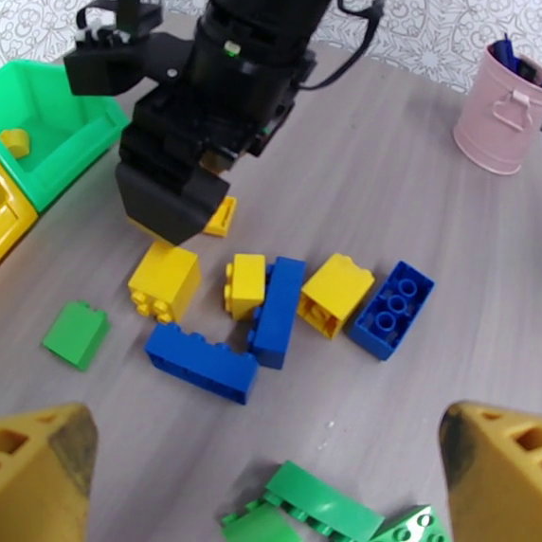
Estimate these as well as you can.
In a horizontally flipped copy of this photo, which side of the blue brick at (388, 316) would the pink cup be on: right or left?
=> Left
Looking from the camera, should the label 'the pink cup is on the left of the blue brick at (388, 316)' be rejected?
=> Yes
